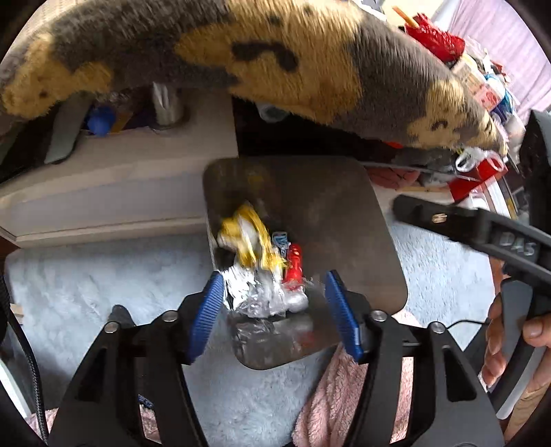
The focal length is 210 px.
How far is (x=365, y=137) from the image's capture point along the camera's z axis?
18.1 cm

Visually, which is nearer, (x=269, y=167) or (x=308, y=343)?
(x=308, y=343)

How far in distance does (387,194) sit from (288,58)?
0.48 m

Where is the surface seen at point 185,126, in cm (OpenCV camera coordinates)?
(-10.2, -10.7, 20.6)

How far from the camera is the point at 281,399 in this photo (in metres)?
0.31

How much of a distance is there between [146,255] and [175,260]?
0.198 ft

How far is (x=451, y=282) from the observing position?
0.55m

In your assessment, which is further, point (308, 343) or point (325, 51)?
point (308, 343)

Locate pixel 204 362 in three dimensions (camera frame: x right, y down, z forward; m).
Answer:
(-0.130, 0.255, 0.307)

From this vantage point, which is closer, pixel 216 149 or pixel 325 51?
pixel 325 51

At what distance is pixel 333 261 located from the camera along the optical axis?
0.629 ft

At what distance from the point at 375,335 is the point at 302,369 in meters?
0.37

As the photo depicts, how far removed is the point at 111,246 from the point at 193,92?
0.32 meters

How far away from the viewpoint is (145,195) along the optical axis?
23.2 centimetres

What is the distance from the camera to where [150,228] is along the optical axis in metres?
0.33

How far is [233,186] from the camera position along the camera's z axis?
189 millimetres

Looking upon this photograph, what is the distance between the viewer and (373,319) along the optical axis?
73mm
